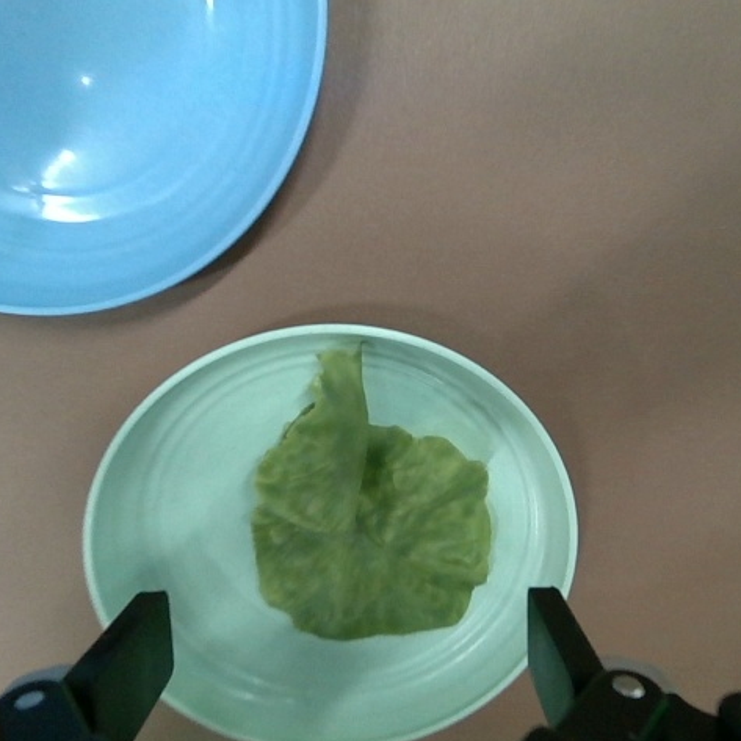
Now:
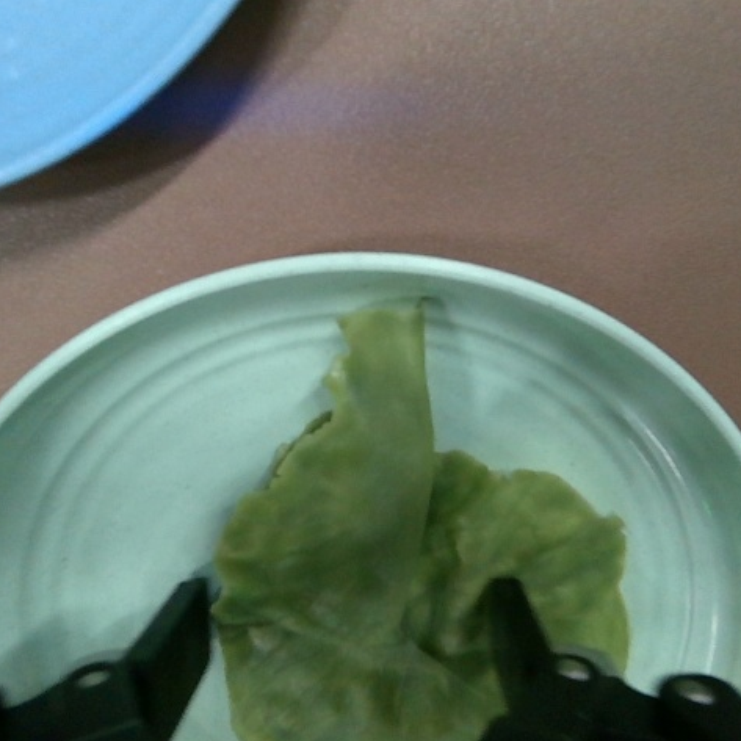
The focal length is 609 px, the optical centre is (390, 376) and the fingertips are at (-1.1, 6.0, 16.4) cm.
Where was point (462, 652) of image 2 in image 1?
[395, 542]
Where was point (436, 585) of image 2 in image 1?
[381, 503]
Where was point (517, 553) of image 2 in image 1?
[426, 483]
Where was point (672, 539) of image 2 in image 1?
[513, 473]
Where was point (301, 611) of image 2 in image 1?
[300, 512]
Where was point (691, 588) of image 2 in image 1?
[525, 501]
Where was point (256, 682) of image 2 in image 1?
[274, 563]
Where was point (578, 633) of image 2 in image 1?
[462, 530]
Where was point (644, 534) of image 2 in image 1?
[497, 470]
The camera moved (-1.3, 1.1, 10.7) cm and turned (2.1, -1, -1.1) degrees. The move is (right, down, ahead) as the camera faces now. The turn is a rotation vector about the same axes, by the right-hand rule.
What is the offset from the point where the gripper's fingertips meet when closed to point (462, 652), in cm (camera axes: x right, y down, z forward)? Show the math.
In image 1: (395, 542)
Lens distortion: small
Corrected for the turn = (395, 542) rotated by (-2.1, 1, 1.1) degrees = (402, 566)
Disparity in y = 566 - 652 = -86 px
Pixels from centre = 566 - 376 = 190 px
Depth = (focal length × move down - pixels from centre × move ahead) / disparity = (609 × 1.1 - 190 × 10.7) / (-86) = (669.9 - 2033) / (-86) = -1363.1 / (-86) = 15.8 cm
Right of the camera = (x - centre x) × depth / focal length = (462 - 390) × 15.8 / 609 = 1.9 cm
Down from the camera = (y - centre y) × depth / focal length = (652 - 376) × 15.8 / 609 = 7.2 cm
From the fingertips = (right, down, depth) - fingertips = (1.9, 7.2, 15.8) - (-1.1, 6.0, 16.4) = (3.0, 1.2, -0.6) cm
Would closing now pinch that exact spot? maybe
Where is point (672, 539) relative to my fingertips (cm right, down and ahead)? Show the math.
In image 1: (513, 473)
Lens distortion: small
Corrected for the turn = (513, 473) rotated by (-2.1, 1, 1.1) degrees = (523, 499)
Disparity in x = 523 - 672 = -149 px
Pixels from centre = 523 - 390 = 133 px
Depth = (focal length × move right - pixels from centre × move ahead) / disparity = (609 × (-1.3) - 133 × 10.7) / (-149) = (-791.7 - 1423.1) / (-149) = -2214.8 / (-149) = 14.9 cm
Right of the camera = (x - centre x) × depth / focal length = (672 - 390) × 14.9 / 609 = 6.9 cm
Down from the camera = (y - centre y) × depth / focal length = (539 - 376) × 14.9 / 609 = 4.0 cm
From the fingertips = (right, down, depth) - fingertips = (6.9, 4.0, 14.9) - (-1.1, 6.0, 16.4) = (8.0, -2.0, -1.5) cm
Would closing now pinch that exact spot? no
